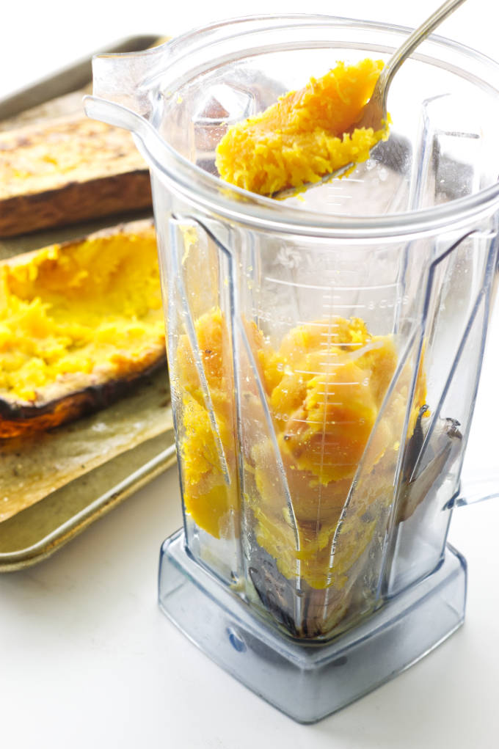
In this photo, does the gray blender base at (310, 664) lie less than 30 cm from the point the shot was taken from?
a: Yes
b: No

b

How far apart are the blender pitcher spout at (125, 86) and the gray blender base at (310, 664) in real space, point to point?
a: 8.4 cm
b: 4.6 cm
c: 15.4 cm
d: 28.1 cm

d

Report the depth value at the surface at (301, 445).
a: 236.0 cm
b: 53.5 cm
c: 495.5 cm
d: 112.4 cm

b

How far away does the surface at (386, 462) sit from the point where this was shot?
a: 81.4 cm
b: 119.1 cm
c: 55.6 cm

c

Find the depth of the surface at (414, 300).
a: 83.2 cm
b: 134.6 cm
c: 51.5 cm
d: 31.8 cm

c

Q: distance between the surface at (414, 300) and the surface at (301, 445)?
a: 3.9 cm
b: 1.9 cm
c: 7.8 cm

c

Estimate the camera's range to the blender pitcher spout at (125, 86).
a: 81.7 cm
b: 55.3 cm

b

